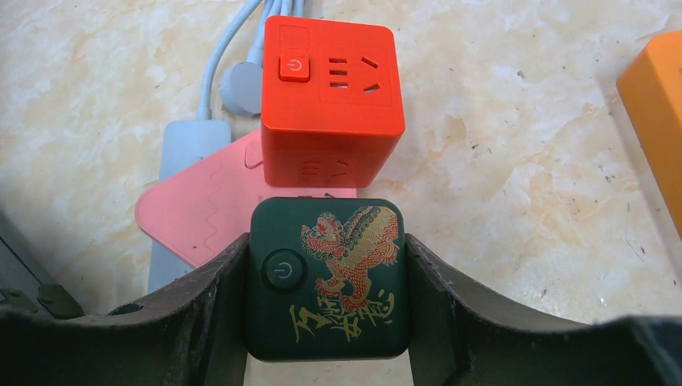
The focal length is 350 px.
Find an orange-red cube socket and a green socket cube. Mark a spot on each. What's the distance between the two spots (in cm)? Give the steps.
Orange-red cube socket: pixel (332, 117), depth ~ 14.0 cm
Green socket cube: pixel (327, 301), depth ~ 11.4 cm
Offset across the image ~ 6.6 cm
Depth offset = 14.0 - 11.4 = 2.6 cm
Straight-line distance = sqrt(offset across the image**2 + depth offset**2) = sqrt(6.6**2 + 2.6**2) = 7.1 cm
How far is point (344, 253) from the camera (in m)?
0.12
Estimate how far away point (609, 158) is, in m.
0.20
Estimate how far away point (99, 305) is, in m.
0.24
